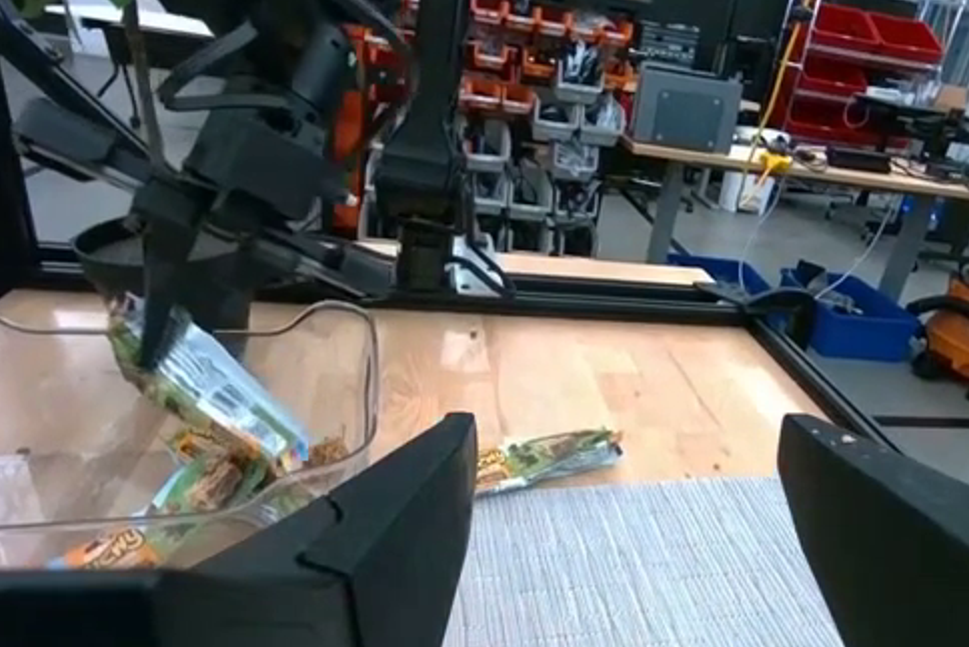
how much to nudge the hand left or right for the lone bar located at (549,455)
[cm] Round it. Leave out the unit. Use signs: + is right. -2
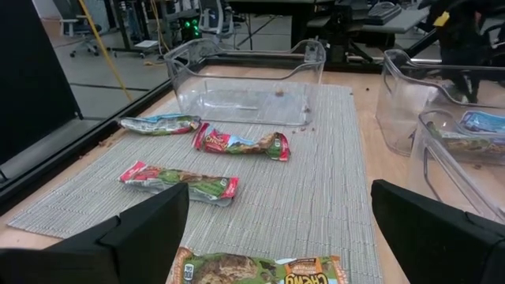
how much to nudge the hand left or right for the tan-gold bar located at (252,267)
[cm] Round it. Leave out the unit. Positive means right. -1
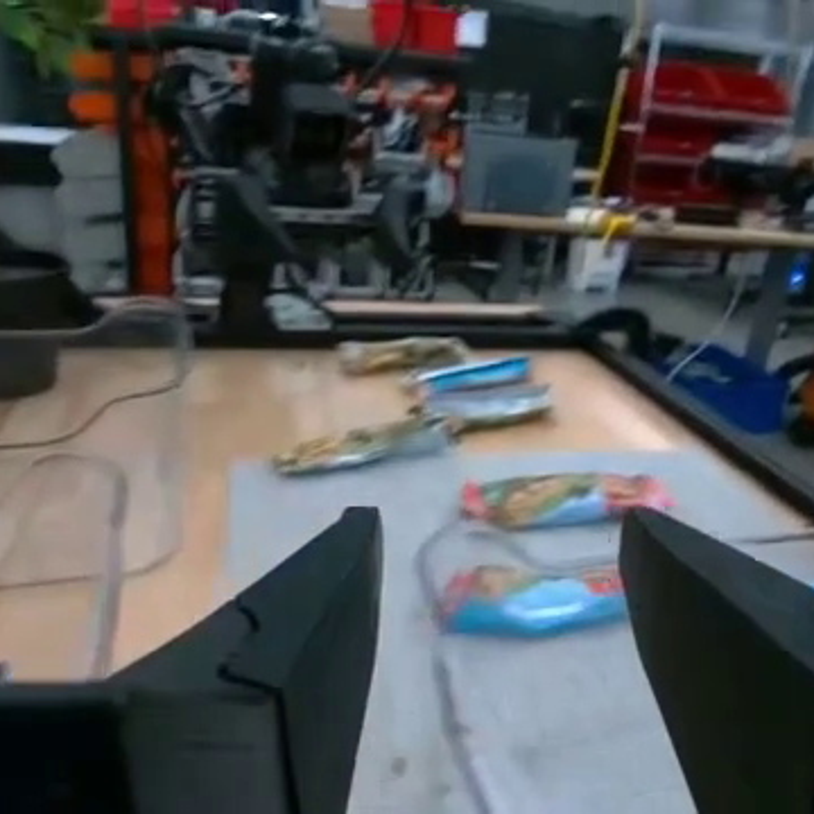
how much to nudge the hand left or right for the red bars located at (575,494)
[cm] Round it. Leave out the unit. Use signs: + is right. 8
